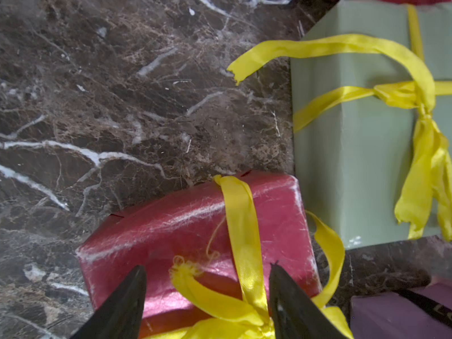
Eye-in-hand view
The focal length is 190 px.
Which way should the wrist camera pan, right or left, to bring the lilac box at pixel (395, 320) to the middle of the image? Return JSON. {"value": "right"}
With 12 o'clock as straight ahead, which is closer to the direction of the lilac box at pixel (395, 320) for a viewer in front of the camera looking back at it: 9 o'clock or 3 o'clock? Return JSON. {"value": "9 o'clock"}
